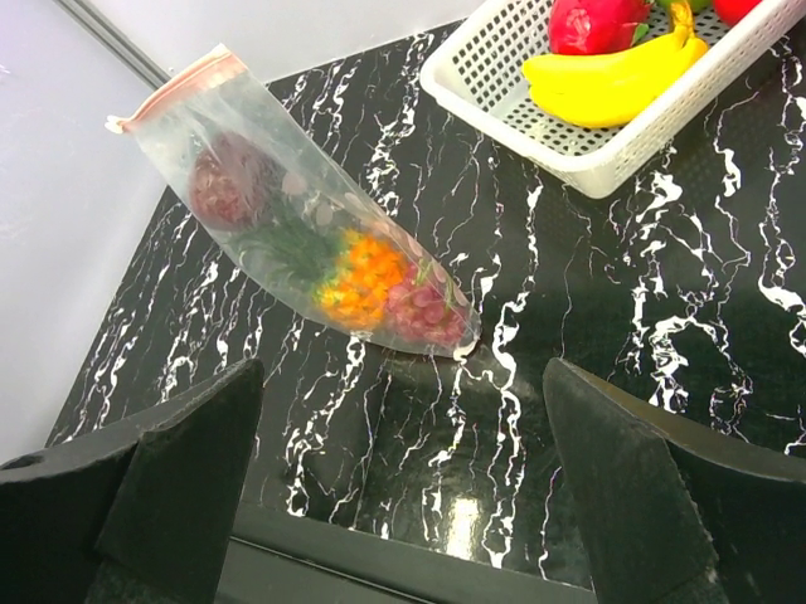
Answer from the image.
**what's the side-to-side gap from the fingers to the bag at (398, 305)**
Left 5 millimeters.

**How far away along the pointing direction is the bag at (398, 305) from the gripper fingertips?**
191 millimeters.

